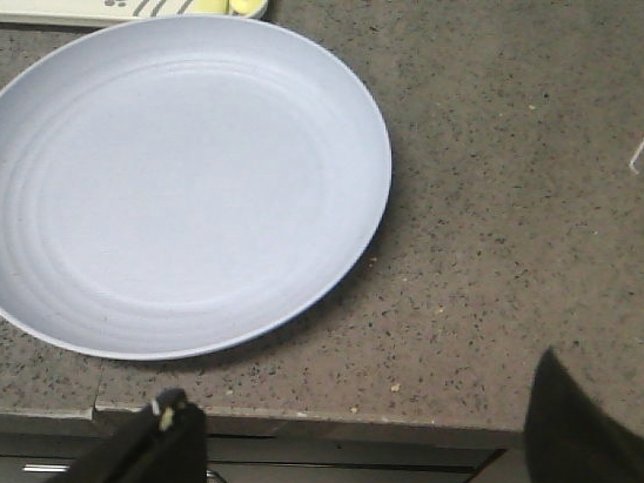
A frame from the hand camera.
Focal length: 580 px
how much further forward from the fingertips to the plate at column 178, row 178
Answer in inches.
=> 9.2 inches
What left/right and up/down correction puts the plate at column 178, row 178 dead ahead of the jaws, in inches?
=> 4.1 inches left; 0.1 inches up
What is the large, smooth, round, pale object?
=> A plate
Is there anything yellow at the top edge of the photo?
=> Yes, there is something yellow at the top edge.
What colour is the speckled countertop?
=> The countertop is brownish grey.
